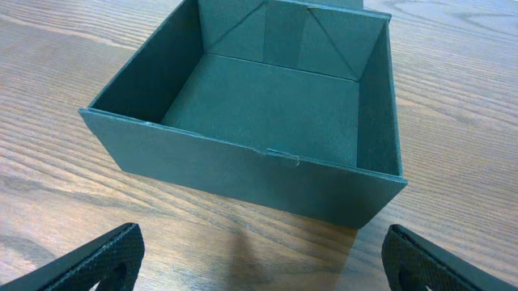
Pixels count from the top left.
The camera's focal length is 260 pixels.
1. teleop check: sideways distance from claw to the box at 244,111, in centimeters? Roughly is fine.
Estimate: 2 cm to the left.
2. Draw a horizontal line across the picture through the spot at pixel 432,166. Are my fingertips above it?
No.
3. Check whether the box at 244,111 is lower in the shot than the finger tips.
No.
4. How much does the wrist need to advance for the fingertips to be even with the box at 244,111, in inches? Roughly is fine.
About 7 in, forward only.
